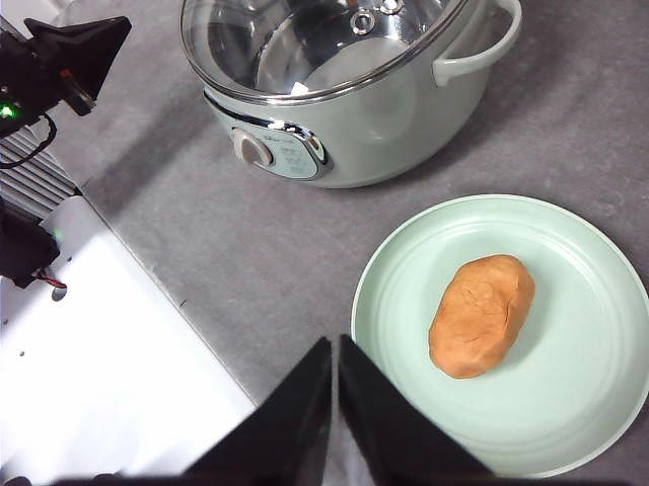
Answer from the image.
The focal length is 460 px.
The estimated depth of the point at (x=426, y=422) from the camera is 81 mm.
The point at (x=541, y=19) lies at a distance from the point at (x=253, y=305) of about 385 mm.
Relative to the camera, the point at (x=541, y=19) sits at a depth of 443 mm.
